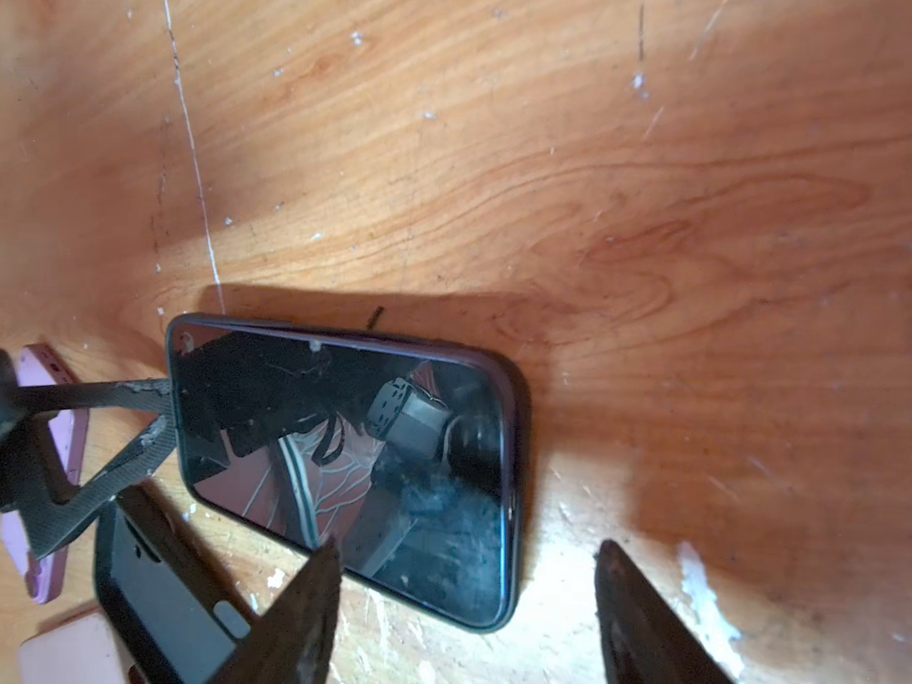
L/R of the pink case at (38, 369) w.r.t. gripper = left
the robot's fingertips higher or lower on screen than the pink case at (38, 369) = lower
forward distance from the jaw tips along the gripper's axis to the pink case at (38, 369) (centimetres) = 14.9
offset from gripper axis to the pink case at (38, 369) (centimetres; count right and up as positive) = [-24.6, -4.6]
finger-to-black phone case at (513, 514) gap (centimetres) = 2.1
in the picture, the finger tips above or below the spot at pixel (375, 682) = above
